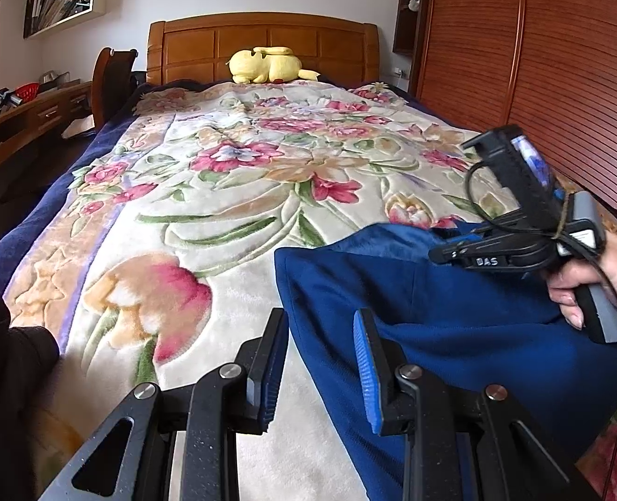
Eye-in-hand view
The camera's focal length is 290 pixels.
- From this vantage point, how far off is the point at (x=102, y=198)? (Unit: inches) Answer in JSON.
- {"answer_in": 16.9}
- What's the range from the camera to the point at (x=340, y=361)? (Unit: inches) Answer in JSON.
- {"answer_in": 8.2}
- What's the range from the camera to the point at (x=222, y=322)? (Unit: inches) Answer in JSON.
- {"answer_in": 9.8}
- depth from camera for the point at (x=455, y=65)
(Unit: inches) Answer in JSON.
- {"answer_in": 42.2}
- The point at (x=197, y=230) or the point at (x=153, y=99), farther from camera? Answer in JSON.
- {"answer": "point at (x=153, y=99)"}
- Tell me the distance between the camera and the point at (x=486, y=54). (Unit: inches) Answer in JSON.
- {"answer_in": 34.0}
